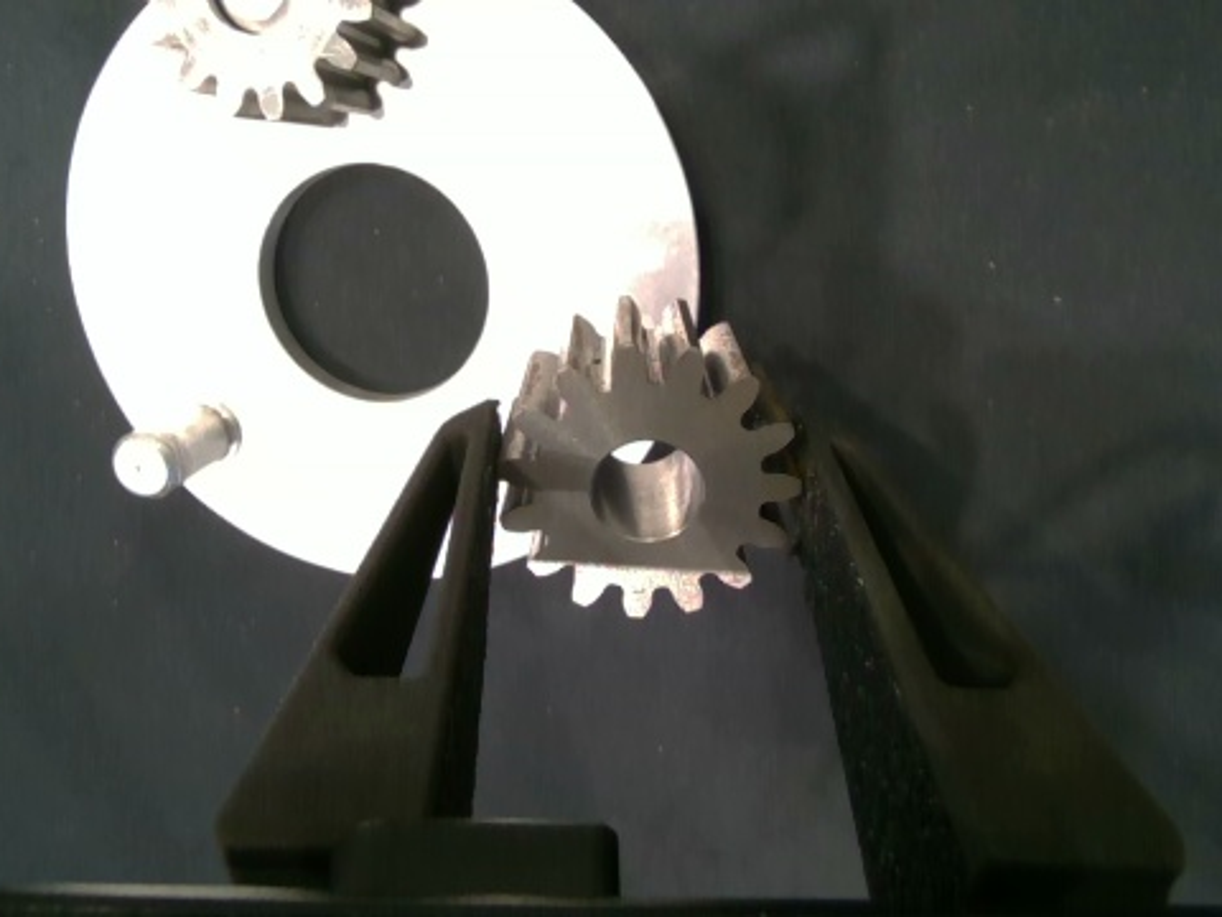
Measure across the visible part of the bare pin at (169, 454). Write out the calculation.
Physical size ≈ 3.0 cm
Edge pixels: (116, 476), (239, 428)
Size in the image = √((239 − 116)² + (476 − 428)²) = 132 px
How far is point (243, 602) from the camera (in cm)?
21.2
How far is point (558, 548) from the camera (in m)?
0.117
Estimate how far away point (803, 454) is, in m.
0.112
